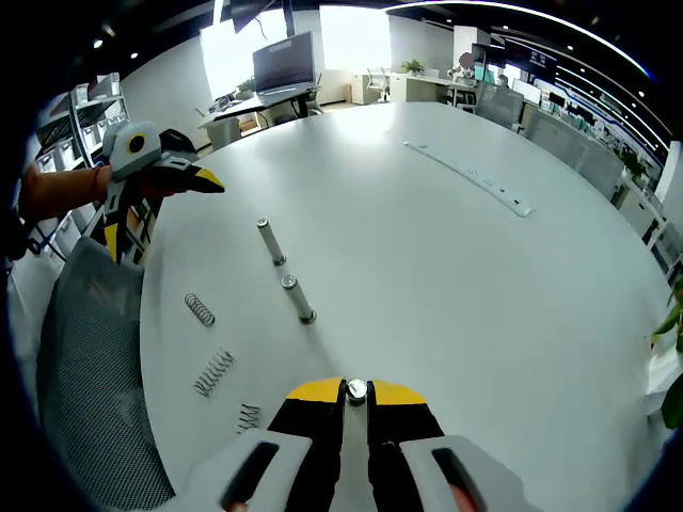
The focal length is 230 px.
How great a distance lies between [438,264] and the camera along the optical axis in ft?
0.761

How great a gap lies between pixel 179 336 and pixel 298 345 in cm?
14.7

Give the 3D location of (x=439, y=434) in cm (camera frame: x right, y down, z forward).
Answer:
(3.2, 5.8, 6.2)

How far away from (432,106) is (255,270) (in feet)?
3.283

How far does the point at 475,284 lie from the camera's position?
0.213 metres

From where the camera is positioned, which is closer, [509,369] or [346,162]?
[509,369]

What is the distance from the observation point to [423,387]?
0.520 feet

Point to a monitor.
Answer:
[283, 60]

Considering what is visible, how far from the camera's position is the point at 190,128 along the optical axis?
8.422ft

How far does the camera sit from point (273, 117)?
6.646 ft

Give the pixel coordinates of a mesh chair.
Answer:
(91, 346)

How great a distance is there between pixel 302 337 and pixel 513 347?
0.656 ft

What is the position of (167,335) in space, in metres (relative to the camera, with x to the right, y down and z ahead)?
(-0.218, 0.074, 0.194)

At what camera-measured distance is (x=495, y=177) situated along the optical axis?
349 millimetres

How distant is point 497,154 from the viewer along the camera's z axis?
42.8 centimetres

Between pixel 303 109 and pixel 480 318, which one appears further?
pixel 303 109

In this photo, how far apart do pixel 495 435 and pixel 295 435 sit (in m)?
0.170

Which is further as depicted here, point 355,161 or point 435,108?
point 435,108

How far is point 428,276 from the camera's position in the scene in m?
0.223
